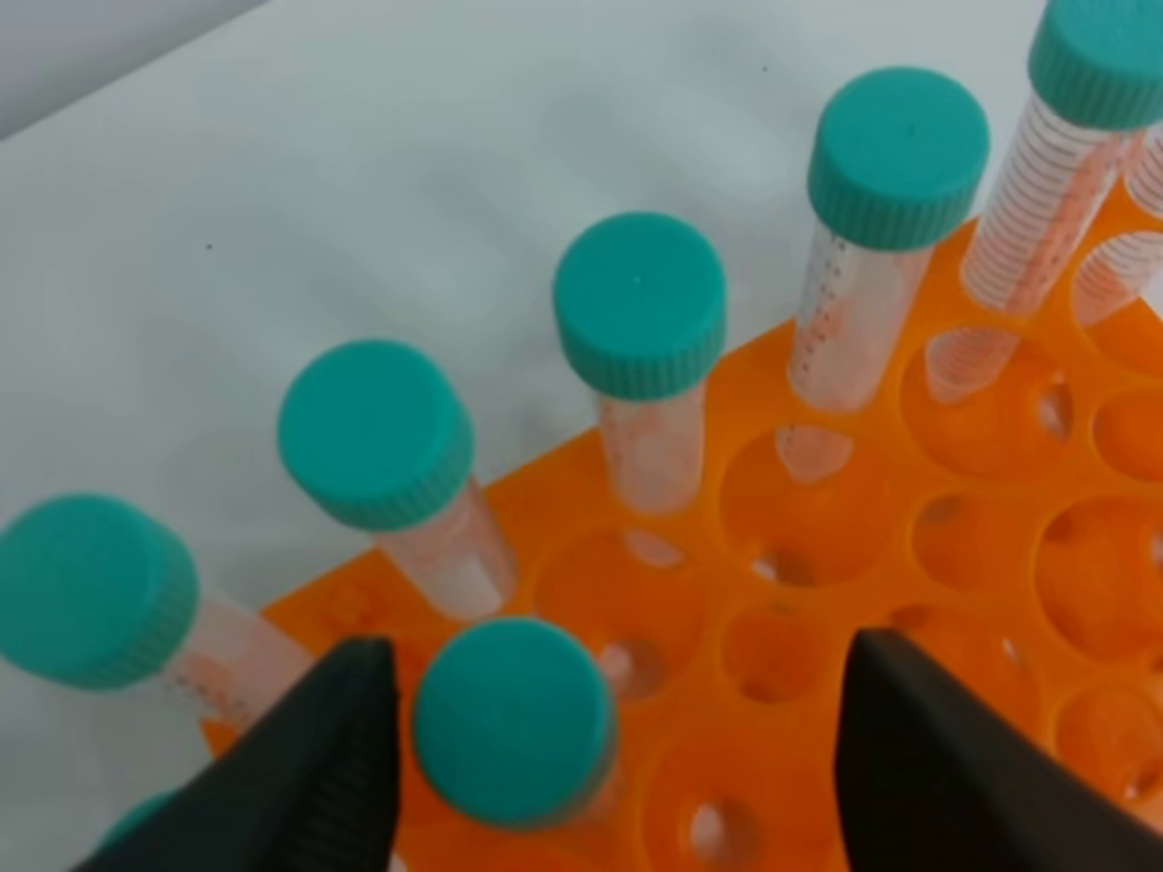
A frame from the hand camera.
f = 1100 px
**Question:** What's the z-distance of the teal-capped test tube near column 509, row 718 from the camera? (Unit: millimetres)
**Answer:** 105

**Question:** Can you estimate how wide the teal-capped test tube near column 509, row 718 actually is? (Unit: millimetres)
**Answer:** 20

